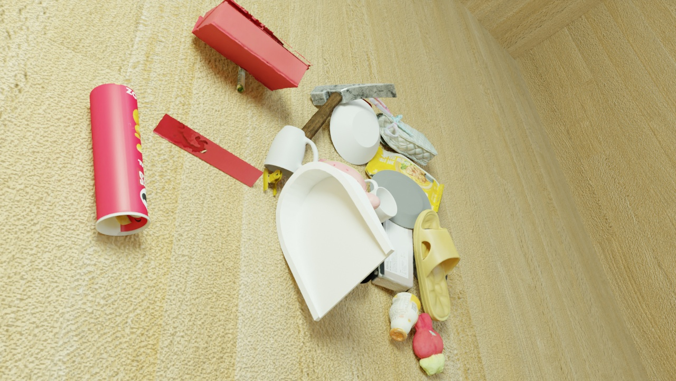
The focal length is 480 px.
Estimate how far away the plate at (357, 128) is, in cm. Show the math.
Opposite edges: (357, 99), (357, 165)
Physical size across the view ≈ 16.6 cm
Size in pixels = 165 − 99 = 66 px
Distance from the camera = focal length × physical size ÷ size in pixels = 480 × 16.6 ÷ 66 = 120.7 cm
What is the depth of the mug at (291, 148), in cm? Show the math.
Opposite edges: (303, 131), (283, 175)
Physical size across the view ≈ 9.7 cm
Size in pixels = √((303 − 283)² + (175 − 131)²) = 48 px
Distance from the camera = focal length × physical size ÷ size in pixels = 480 × 9.7 ÷ 48 = 97.0 cm
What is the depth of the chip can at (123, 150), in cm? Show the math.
Opposite edges: (115, 83), (122, 236)
Physical size across the view ≈ 22.2 cm
Size in pixels = √((122 − 115)² + (236 − 83)²) = 153 px
Distance from the camera = focal length × physical size ÷ size in pixels = 480 × 22.2 ÷ 153 = 69.6 cm
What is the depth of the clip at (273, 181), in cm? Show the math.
Opposite edges: (273, 171), (273, 196)
Physical size across the view ≈ 4.8 cm
Size in pixels = 196 − 171 = 25 px
Distance from the camera = focal length × physical size ÷ size in pixels = 480 × 4.8 ÷ 25 = 92.2 cm
